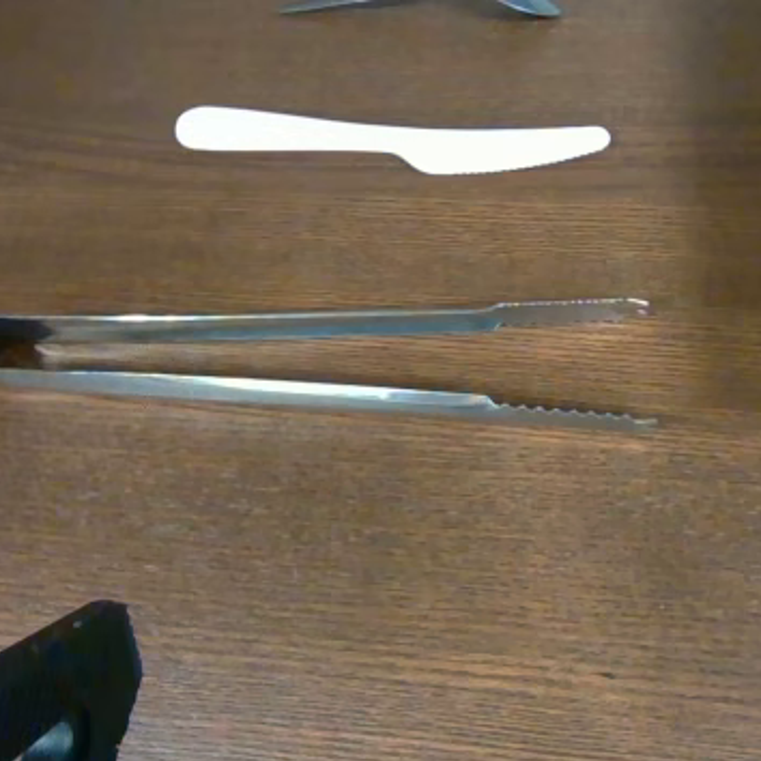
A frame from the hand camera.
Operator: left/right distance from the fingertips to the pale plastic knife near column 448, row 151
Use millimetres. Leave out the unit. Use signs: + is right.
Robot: -9
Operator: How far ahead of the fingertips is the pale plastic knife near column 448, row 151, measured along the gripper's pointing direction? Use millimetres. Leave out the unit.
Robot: 212
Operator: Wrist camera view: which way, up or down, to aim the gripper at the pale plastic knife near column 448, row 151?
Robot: up
